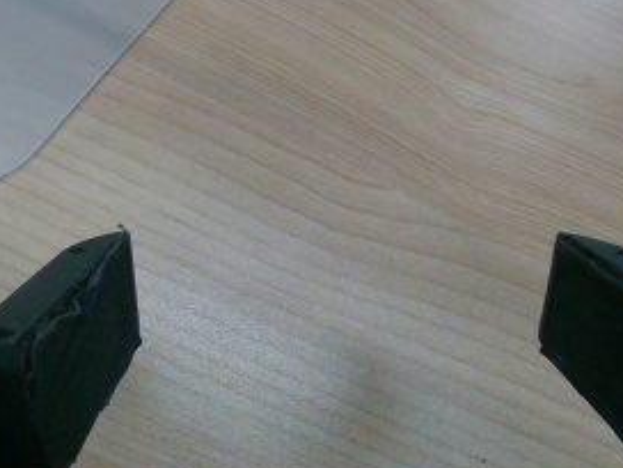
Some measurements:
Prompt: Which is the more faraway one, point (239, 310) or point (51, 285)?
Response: point (239, 310)

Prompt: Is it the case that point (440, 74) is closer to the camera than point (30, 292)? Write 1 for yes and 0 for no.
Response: 0

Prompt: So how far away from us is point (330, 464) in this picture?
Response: about 122 mm

